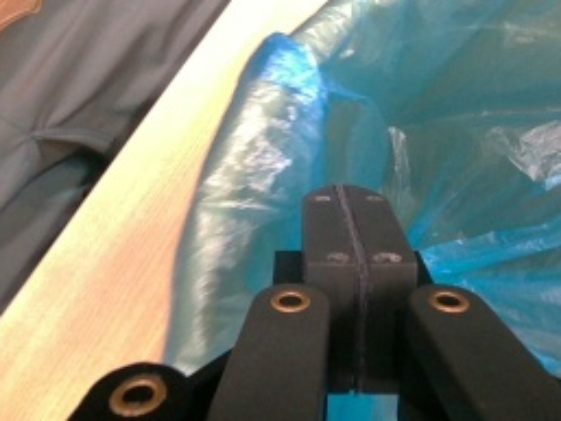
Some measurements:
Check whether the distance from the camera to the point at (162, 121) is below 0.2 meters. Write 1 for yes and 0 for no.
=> 0
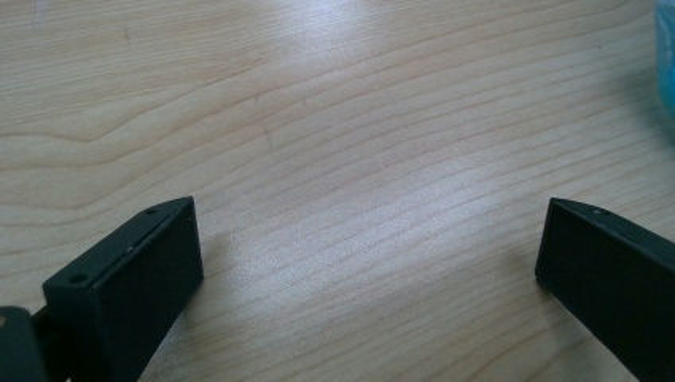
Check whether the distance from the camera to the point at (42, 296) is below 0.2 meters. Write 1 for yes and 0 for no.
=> 1
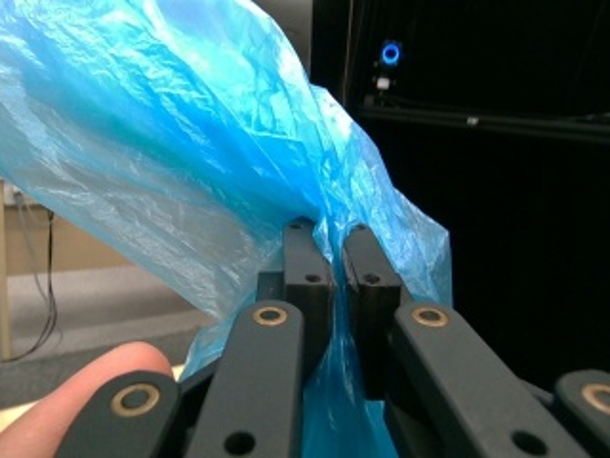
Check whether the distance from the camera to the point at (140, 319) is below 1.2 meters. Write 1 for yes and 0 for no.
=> 0
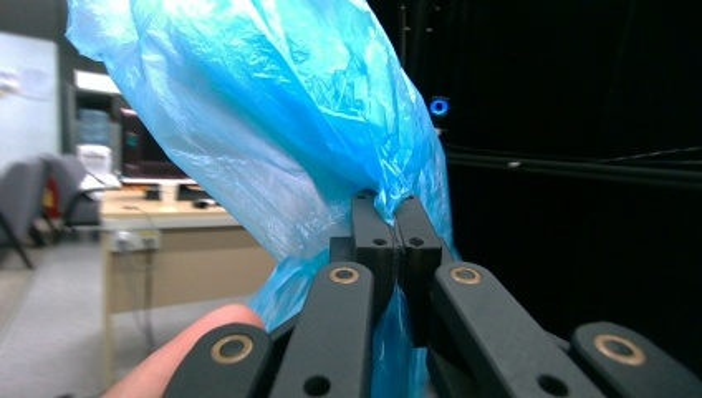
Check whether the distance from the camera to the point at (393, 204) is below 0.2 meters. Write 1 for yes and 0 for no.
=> 1
